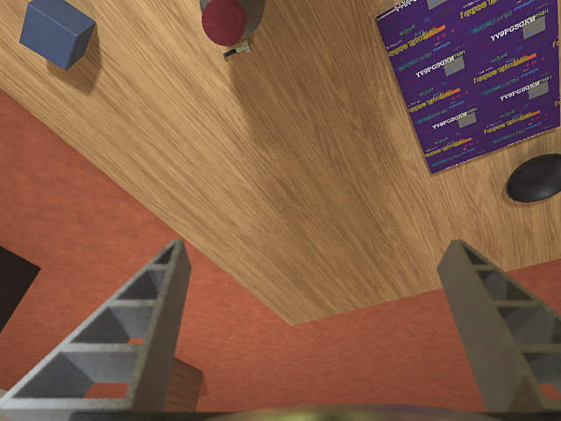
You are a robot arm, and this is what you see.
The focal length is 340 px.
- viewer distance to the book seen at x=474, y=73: 15.4 inches
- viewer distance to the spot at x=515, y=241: 24.3 inches
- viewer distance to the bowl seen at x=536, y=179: 20.1 inches
